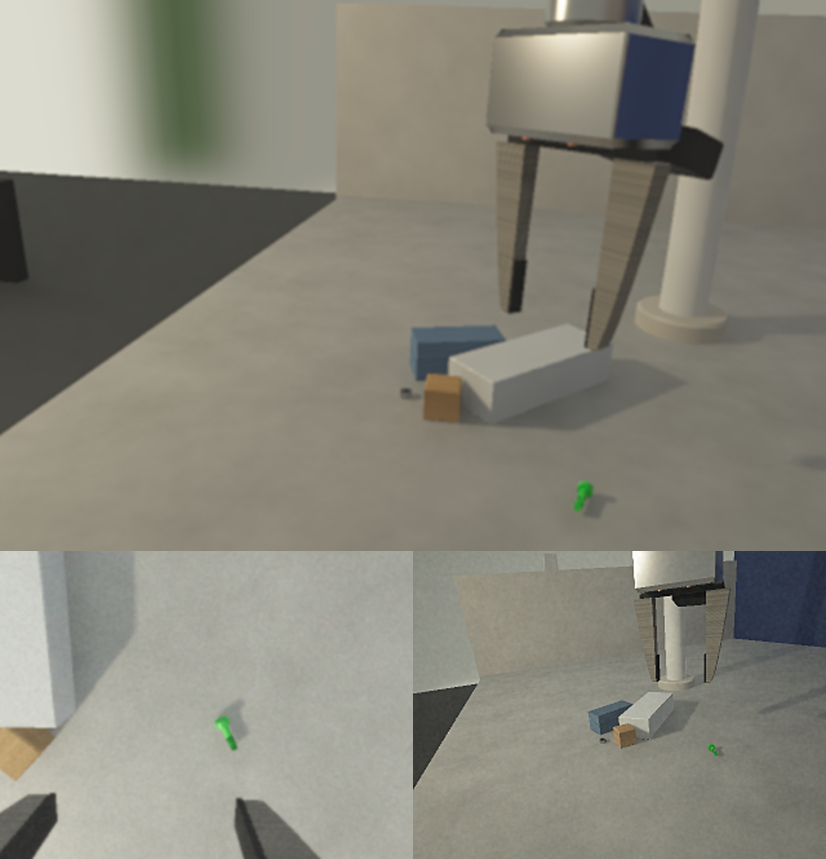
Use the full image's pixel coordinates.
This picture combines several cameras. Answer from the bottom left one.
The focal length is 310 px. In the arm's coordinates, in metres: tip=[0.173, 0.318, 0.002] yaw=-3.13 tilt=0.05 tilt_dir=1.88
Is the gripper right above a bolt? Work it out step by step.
Bolt: at (227, 730)
Going straight down, the gripper lands at: (158, 721)
Error right in the picture ≈ 0.043 m
Error up in the picture ≈ -0.002 m
Picture right, in the arm's axes = (cos(yaw), sin(yaw)) = (cos(-3.13), sin(-3.13)) = (-1.000, -0.012)
Picture up, in the arm's axes = (-sin(yaw), cos(yaw)) = (0.012, -1.000)
Move = error right × picture right + error up × picture up = 0.043 × (-1.000, -0.012) + (-0.002) × (0.012, -1.000) = (-0.043, 0.001) m
Goal = tip + move = (0.173, 0.318) + (-0.043, 0.001) = (0.130, 0.319) m
Length of the move = √((-0.043)² + 0.001²) = 0.043 m
Lined up (within 0.02 m)? 0.043 ≥ 0.02, so no
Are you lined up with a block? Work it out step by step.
Block: at (16, 748)
Going straight down, the gripper lands at: (158, 721)
Error right in the picture ≈ -0.081 m
Error up in the picture ≈ -0.009 m
Picture right, in the arm's axes = (cos(yaw), sin(yaw)) = (cos(-3.13), sin(-3.13)) = (-1.000, -0.012)
Picture up, in the arm's axes = (-sin(yaw), cos(yaw)) = (0.012, -1.000)
Move = error right × picture right + error up × picture up = -0.081 × (-1.000, -0.012) + (-0.009) × (0.012, -1.000) = (0.081, 0.010) m
Goal = tip + move = (0.173, 0.318) + (0.081, 0.010) = (0.254, 0.328) m
Length of the move = √(0.081² + 0.010²) = 0.082 m
Lined up (within 0.02 m)? 0.082 ≥ 0.02, so no
